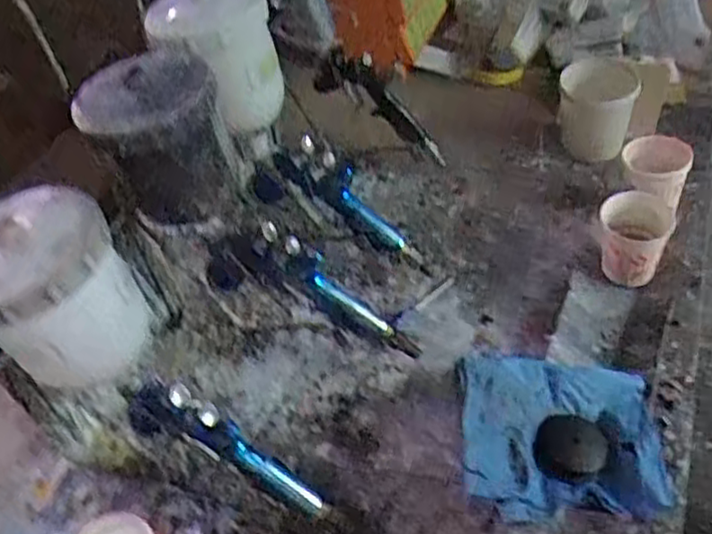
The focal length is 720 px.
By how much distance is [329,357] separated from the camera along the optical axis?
709mm

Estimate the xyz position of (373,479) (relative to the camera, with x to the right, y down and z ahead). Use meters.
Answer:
(0.015, 0.179, 0.603)

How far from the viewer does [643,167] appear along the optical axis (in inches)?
31.18

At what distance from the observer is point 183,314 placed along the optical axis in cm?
75.2

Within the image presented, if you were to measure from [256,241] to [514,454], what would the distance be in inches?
10.76

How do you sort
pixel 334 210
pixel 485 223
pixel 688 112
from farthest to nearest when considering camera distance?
1. pixel 688 112
2. pixel 485 223
3. pixel 334 210

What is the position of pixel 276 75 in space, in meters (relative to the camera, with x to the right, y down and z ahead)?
(-0.068, -0.164, 0.621)

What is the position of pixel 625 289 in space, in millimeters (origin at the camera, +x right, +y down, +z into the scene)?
(273, 22, 713)

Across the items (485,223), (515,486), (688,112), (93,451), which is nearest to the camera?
(515,486)

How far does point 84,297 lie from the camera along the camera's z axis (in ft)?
1.425

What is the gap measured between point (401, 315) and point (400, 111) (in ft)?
0.769

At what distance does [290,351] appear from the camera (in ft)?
2.344

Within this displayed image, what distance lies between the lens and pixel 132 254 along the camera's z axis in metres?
0.671

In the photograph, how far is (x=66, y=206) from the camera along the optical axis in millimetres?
449

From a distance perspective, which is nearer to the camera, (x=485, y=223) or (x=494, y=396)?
(x=494, y=396)

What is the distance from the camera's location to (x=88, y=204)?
0.454 metres

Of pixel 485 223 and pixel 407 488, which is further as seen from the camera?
pixel 485 223

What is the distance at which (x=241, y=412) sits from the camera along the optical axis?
66.5 centimetres

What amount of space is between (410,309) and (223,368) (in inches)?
7.56

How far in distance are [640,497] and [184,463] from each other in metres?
0.384

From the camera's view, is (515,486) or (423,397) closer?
(515,486)

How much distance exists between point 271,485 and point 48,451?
245mm

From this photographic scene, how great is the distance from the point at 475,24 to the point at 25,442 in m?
0.790
